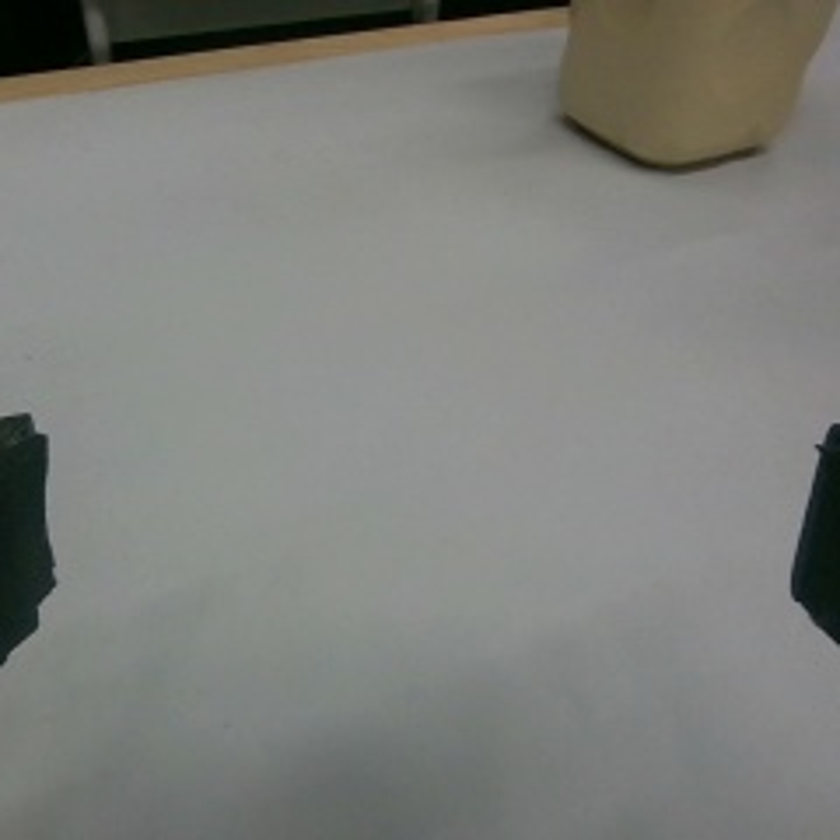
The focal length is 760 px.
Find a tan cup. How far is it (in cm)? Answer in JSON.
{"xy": [691, 78], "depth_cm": 29.3}
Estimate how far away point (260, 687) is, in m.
0.152
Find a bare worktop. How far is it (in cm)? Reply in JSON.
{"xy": [341, 439], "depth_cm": 20.4}
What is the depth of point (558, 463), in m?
0.198
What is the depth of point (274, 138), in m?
0.343
